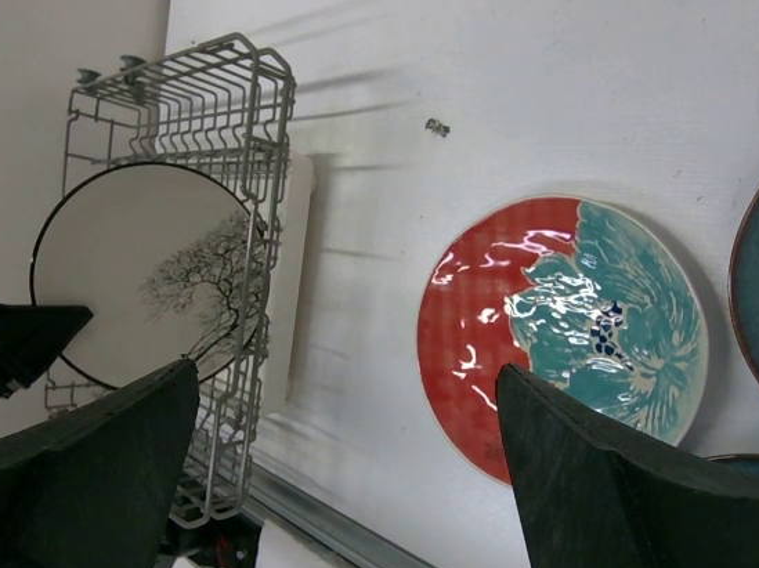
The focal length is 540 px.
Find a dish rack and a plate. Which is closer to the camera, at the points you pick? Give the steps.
Dish rack: pixel (208, 108), depth ≈ 68.5 cm
Plate: pixel (557, 286), depth ≈ 39.8 cm
Depths: 39.8 < 68.5
Closer: plate
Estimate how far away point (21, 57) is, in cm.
71.9
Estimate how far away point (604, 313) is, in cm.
37.3
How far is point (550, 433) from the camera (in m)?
0.104
